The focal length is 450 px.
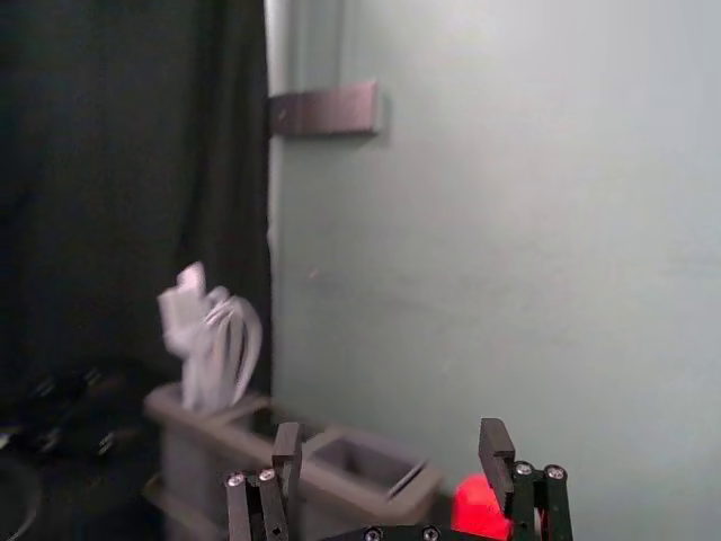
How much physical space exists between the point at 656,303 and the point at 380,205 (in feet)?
1.589

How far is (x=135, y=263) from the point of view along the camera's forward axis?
853 millimetres

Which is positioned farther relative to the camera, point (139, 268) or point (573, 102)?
point (139, 268)

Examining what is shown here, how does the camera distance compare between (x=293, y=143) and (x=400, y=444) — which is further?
(x=293, y=143)

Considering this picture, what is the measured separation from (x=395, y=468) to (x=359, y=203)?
2.164ft

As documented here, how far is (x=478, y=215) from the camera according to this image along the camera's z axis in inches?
30.10

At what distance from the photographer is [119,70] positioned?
77.7cm

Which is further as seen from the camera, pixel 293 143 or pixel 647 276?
pixel 293 143

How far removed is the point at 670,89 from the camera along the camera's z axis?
604 mm

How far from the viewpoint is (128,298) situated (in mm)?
857

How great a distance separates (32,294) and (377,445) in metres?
0.729

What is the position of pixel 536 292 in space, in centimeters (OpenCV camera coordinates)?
(28.9, 3.4, 72.5)

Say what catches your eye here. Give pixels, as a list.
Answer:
- cap (479,506)

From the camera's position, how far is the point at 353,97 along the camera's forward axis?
82.6 centimetres

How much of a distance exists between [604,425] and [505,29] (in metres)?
0.647

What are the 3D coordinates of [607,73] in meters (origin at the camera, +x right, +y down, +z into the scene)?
(0.361, -0.289, 0.641)

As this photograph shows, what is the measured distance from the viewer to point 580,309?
0.692 m

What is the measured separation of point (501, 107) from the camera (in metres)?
0.725
